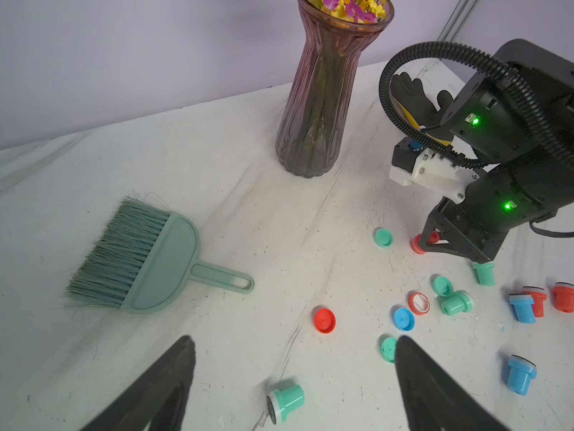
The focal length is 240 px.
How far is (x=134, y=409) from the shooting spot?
0.212ft

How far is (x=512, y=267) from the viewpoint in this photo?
0.366m

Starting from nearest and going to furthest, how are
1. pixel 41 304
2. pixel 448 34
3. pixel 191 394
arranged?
1. pixel 191 394
2. pixel 41 304
3. pixel 448 34

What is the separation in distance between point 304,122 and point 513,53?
8.23 inches

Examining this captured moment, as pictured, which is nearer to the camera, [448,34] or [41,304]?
[41,304]

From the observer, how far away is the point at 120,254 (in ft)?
0.973

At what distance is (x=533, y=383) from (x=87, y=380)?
51.2 cm

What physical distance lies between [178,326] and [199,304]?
1.15 inches

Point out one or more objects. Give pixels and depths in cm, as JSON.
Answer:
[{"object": "red cap", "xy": [324, 320], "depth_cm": 29.7}, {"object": "green stamp", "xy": [287, 403], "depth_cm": 23.9}, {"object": "green brush", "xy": [145, 261], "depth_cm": 29.7}]

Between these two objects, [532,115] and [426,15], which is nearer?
[532,115]

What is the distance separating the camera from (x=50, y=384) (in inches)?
9.65

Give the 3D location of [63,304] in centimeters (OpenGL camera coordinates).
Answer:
(-24.3, -9.1, -27.6)

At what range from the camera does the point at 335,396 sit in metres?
0.265

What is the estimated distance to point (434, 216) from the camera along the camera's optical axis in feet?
0.890

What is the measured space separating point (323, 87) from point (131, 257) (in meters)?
0.294

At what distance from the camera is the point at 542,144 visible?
0.166 meters

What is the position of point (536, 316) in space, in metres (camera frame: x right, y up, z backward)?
(0.351, -0.133, -0.323)

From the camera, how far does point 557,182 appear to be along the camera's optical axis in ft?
0.587
